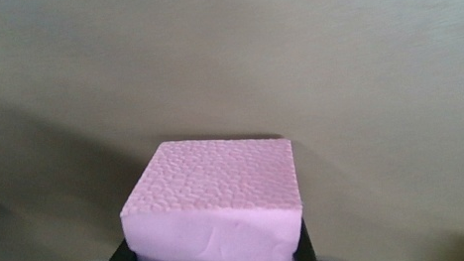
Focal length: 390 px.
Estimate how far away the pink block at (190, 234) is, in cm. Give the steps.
True size ≈ 5.5 cm
Edges: (125, 234), (298, 234)
Size in the image = 298 - 125 = 173 px
Distance = focal length × true size / size in the image = 390 × 5.5 / 173 = 12.4 cm
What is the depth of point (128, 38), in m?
0.17
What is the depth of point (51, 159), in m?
0.19
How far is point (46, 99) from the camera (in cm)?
18.3
